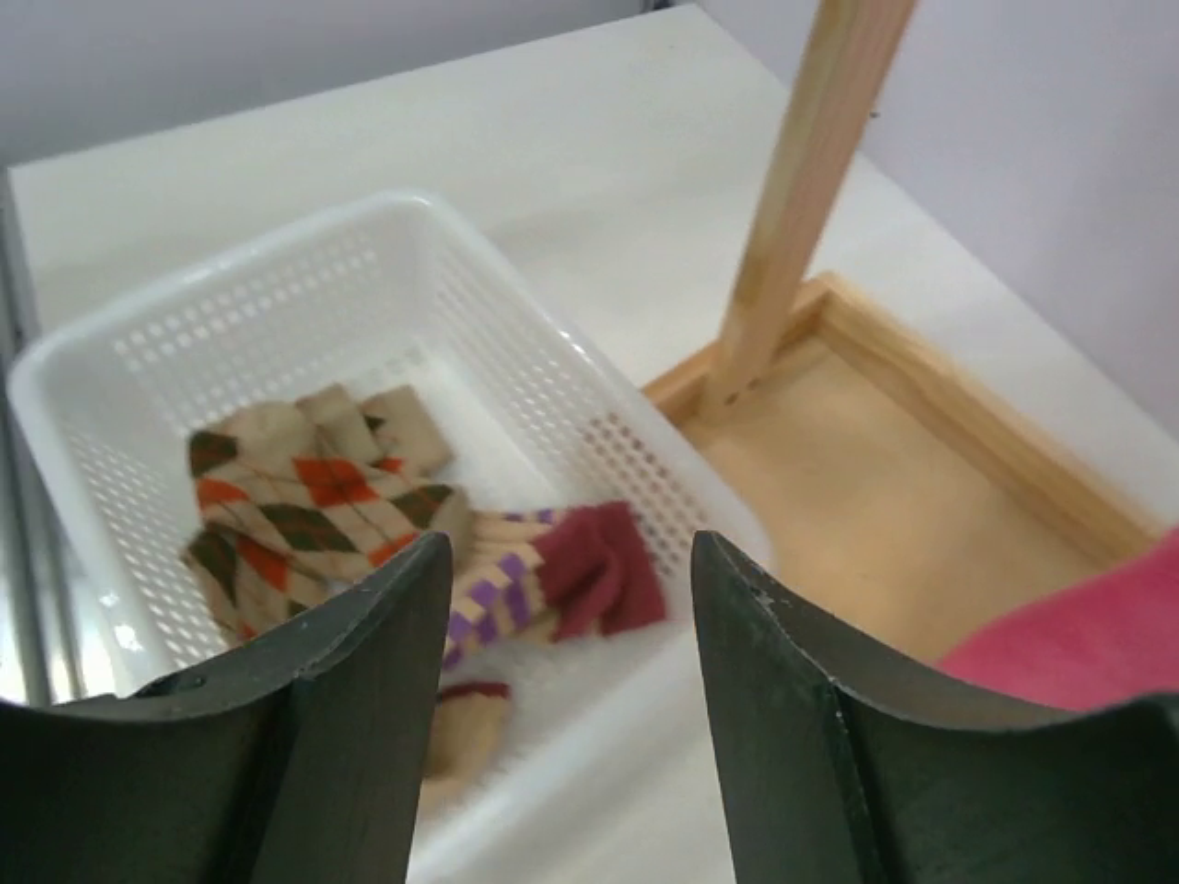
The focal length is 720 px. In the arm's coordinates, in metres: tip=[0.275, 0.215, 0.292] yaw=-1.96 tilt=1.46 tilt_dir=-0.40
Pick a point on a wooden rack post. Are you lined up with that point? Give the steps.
Wooden rack post: pixel (853, 32)
Where the gripper would land if lowered vertically: (539, 773)
Offset right in the picture ≈ 0.105 m
Offset up in the picture ≈ 0.217 m
Picture right, in the arm's axes = (cos(yaw), sin(yaw)) = (cos(-1.96), sin(-1.96)) = (-0.379, -0.925)
Picture up, in the arm's axes = (-sin(yaw), cos(yaw)) = (0.925, -0.379)
Move = offset right × picture right + offset up × picture up = 0.105 × (-0.379, -0.925) + 0.217 × (0.925, -0.379) = (0.161, -0.179) m
New position = tip + move = (0.275, 0.215) + (0.161, -0.179) = (0.436, 0.036) m
Length of the move = √(0.161² + (-0.179)²) = 0.241 m
Lined up (within 0.02 m)? 0.241 ≥ 0.02, so no
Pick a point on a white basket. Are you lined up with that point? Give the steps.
White basket: pixel (378, 293)
Where the gripper would land if lowered vertically: (539, 773)
Offset right in the picture ≈ -0.122 m
Offset up in the picture ≈ 0.295 m
Picture right, in the arm's axes = (cos(yaw), sin(yaw)) = (cos(-1.96), sin(-1.96)) = (-0.379, -0.925)
Picture up, in the arm's axes = (-sin(yaw), cos(yaw)) = (0.925, -0.379)
Move = offset right × picture right + offset up × picture up = -0.122 × (-0.379, -0.925) + 0.295 × (0.925, -0.379) = (0.319, 0.001) m
New position = tip + move = (0.275, 0.215) + (0.319, 0.001) = (0.594, 0.216) m
Length of the move = √(0.319² + 0.001²) = 0.319 m
Lined up (within 0.02 m)? 0.319 ≥ 0.02, so no
